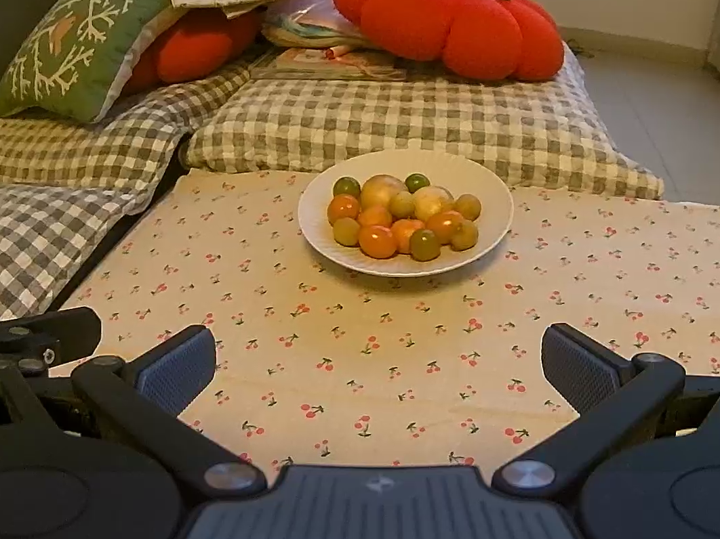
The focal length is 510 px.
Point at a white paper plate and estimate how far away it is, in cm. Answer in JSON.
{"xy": [451, 171], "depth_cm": 55.7}
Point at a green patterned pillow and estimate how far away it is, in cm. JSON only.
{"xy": [71, 68], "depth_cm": 61.0}
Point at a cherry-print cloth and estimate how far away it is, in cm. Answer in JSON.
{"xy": [335, 367], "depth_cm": 39.3}
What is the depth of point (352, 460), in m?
0.321
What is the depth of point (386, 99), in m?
0.661
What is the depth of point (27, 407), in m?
0.061
